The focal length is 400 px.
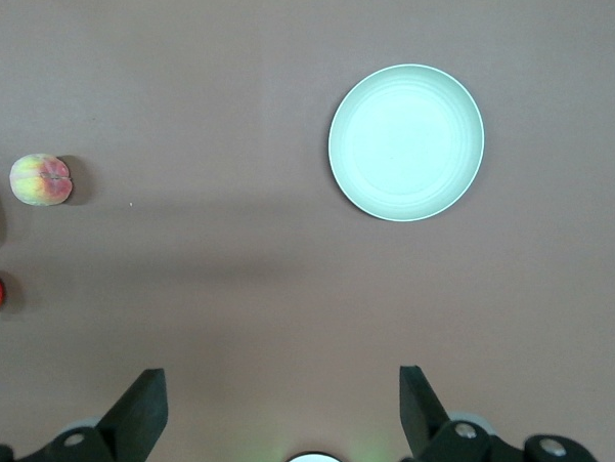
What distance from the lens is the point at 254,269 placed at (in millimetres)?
648

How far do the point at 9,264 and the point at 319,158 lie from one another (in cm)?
55.2

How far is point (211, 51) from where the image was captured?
57.9 cm

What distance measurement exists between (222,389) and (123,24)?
608 millimetres

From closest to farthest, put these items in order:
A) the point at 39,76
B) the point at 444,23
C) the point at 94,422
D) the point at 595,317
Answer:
the point at 444,23, the point at 39,76, the point at 595,317, the point at 94,422

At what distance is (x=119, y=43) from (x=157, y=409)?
23.71 inches

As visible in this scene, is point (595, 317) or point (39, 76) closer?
point (39, 76)

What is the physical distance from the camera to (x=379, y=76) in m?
0.564

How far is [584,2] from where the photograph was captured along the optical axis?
54.1cm

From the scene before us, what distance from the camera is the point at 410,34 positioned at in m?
0.560

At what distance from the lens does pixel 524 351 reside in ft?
2.152

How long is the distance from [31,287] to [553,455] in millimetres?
788

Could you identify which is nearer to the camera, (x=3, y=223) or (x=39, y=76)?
(x=39, y=76)

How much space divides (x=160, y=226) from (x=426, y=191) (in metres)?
0.424

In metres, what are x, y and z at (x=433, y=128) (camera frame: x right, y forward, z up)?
(0.186, 0.583, 0.152)

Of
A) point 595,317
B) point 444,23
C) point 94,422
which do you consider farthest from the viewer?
point 94,422

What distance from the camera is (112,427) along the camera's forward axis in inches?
4.48

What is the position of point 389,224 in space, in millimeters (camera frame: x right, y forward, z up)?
(128, 621, 10)

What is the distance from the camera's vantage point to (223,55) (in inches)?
22.79

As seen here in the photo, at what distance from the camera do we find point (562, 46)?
0.554 meters

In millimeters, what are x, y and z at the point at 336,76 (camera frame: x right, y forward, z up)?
(42, 578, 227)

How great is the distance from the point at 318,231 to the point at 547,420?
0.521m
